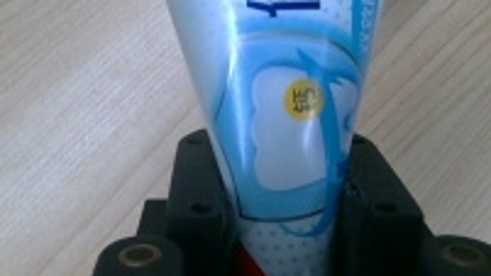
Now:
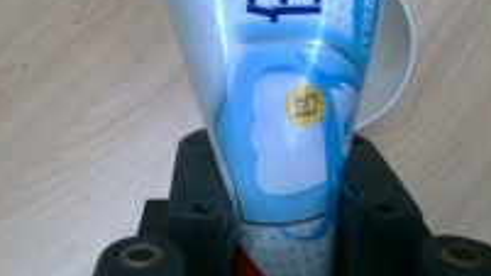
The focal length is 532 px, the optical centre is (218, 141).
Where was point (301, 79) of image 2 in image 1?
moved
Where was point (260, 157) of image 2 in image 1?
moved
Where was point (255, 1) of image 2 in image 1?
moved
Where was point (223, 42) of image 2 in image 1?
moved
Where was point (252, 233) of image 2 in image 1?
moved
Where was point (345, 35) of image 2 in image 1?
moved
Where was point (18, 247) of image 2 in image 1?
[4, 54]
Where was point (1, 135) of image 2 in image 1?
out of view
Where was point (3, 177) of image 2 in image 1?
out of view
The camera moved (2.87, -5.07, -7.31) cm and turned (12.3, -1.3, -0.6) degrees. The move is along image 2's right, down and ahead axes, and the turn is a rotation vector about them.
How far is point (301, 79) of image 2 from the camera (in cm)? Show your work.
Match in image 1: it moved, so can't triangulate
Depth by eye ≈ 8.1 cm
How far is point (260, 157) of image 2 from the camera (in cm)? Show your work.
Match in image 1: it moved, so can't triangulate
Depth by eye ≈ 8.3 cm
